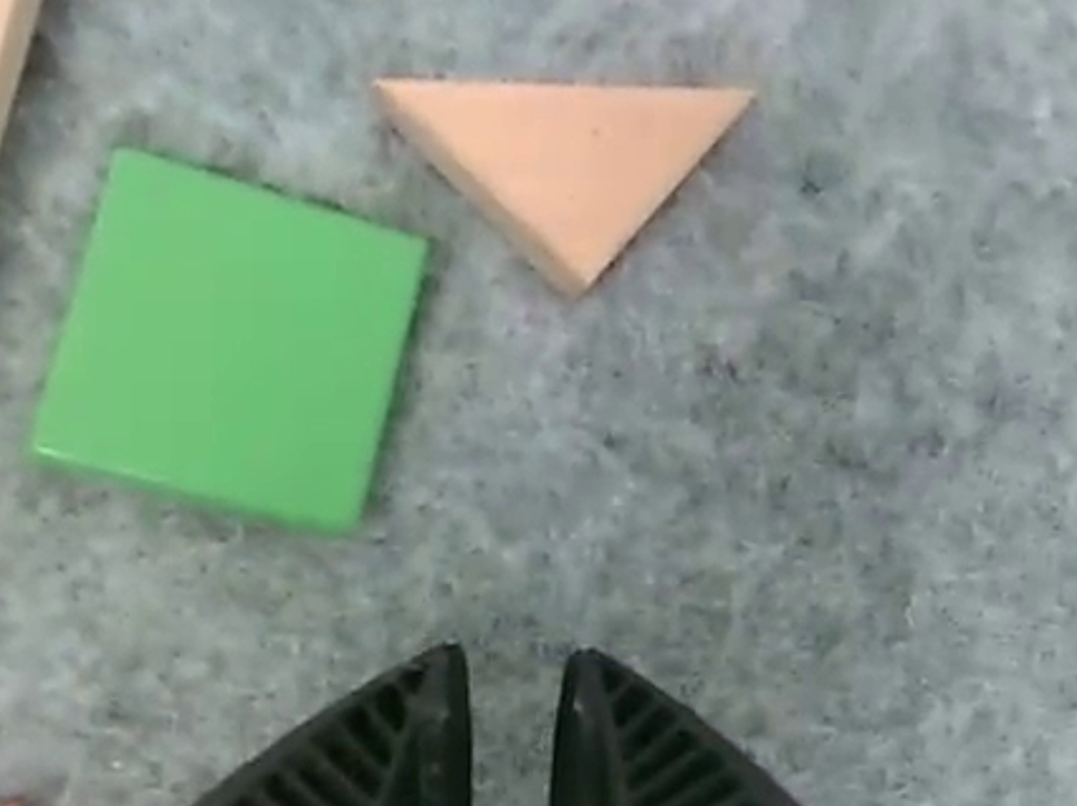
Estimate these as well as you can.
The tan triangle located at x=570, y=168 is the destination. Which way should the green square be pushed: left or right?
right
Down or up: in the picture, where is the green square compared with the tan triangle?
down
Is the gripper opening of 60 mm too narrow to fit around the green square? Yes or no?
No.
